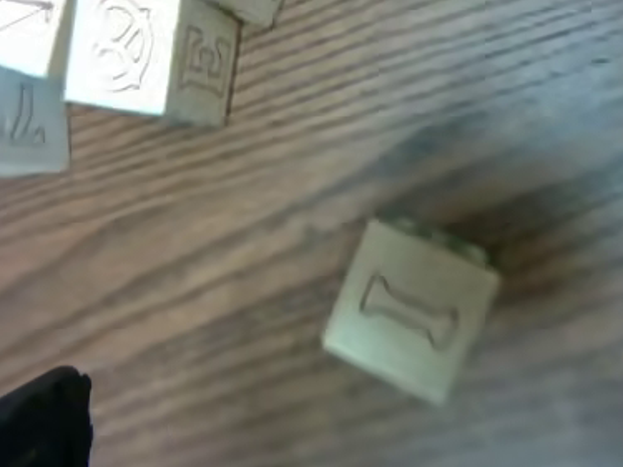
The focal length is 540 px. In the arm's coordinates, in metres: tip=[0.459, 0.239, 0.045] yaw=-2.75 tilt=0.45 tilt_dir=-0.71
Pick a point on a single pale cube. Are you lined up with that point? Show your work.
Single pale cube: pixel (412, 311)
Spot straight below the gripper: (393, 363)
Offset right in the image: about 0.005 m
Offset up in the image: about 0.011 m
Image right, in the arm's axes = (cos(yaw), sin(yaw)) = (cos(-2.75), sin(-2.75)) = (-0.924, -0.382)
Image up, in the arm's axes = (-sin(yaw), cos(yaw)) = (0.382, -0.924)
Move = offset right * image right + offset up * image up = 0.005 * (-0.924, -0.382) + 0.011 * (0.382, -0.924) = (0.000, -0.012) m
New position = tip + move = (0.459, 0.239) + (0.000, -0.012) = (0.459, 0.227) m
Length of the move = sqrt(0.000^2 + (-0.012)^2) = 0.012 m
Lined up (within 0.02 m)? 0.012 < 0.02, so yes
